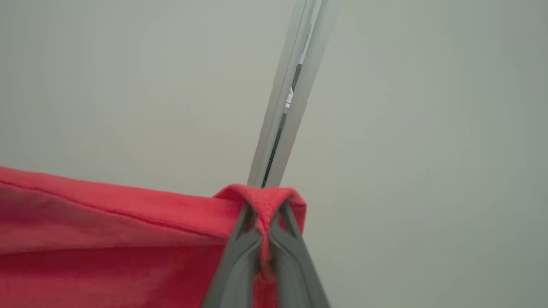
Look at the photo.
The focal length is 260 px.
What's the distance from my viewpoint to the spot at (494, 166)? ~18.6 inches
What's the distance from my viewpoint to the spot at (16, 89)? ~25.2 inches
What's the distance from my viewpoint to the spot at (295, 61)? ~20.3 inches
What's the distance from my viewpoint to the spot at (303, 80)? ~20.6 inches
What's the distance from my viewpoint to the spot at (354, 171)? ~21.1 inches
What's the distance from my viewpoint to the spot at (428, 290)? ~21.4 inches
